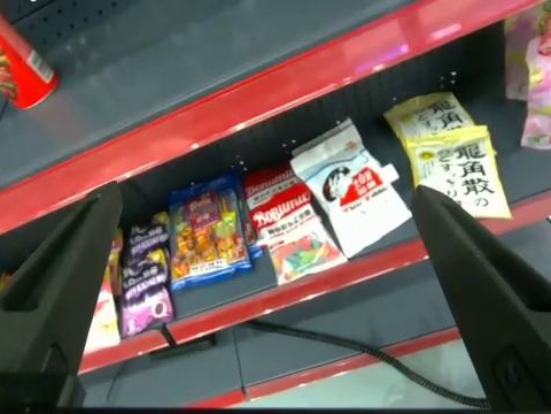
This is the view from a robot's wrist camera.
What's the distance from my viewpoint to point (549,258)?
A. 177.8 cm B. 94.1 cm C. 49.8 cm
B.
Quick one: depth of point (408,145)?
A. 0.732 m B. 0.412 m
A.
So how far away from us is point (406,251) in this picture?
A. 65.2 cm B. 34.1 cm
A.
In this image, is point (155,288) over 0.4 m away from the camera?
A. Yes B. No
A.
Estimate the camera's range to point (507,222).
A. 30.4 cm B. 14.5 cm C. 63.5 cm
C.
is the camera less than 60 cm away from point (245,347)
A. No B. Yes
A.
